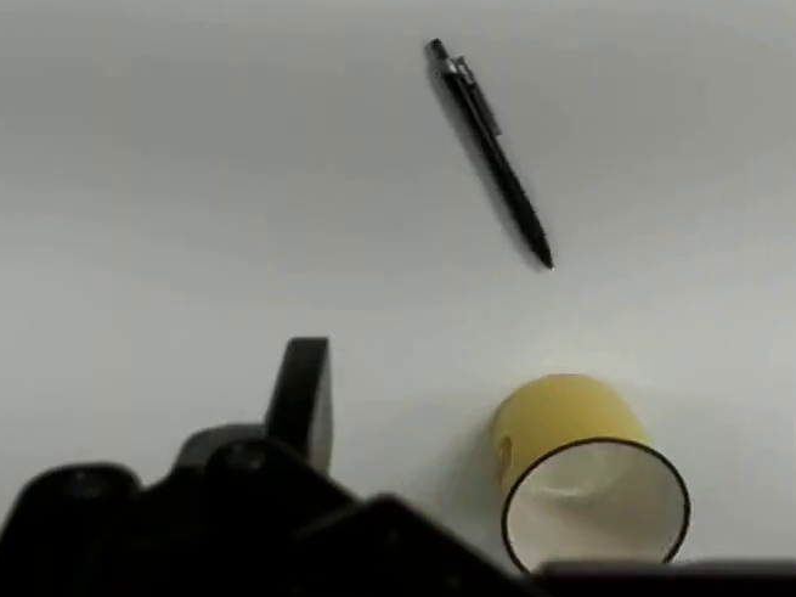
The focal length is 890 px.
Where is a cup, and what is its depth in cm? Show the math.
Location: (594, 496)
Edges: (497, 475), (671, 464)
Apparent size = sqrt((671 - 497)^2 + (475 - 464)^2) = 174 px
Real size: about 9.0 cm
Distance from the camera = focal length * real size / apparent size = 890 * 9.0 / 174 = 46.0 cm
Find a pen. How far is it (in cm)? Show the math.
Location: (459, 80)
Edges: (440, 40), (552, 263)
Apparent size = sqrt((552 - 440)^2 + (263 - 40)^2) = 250 px
Real size: about 13.4 cm
Distance from the camera = focal length * real size / apparent size = 890 * 13.4 / 250 = 47.7 cm
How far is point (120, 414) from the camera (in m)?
0.515
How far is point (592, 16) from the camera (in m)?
0.449
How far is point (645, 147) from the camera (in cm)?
47.3
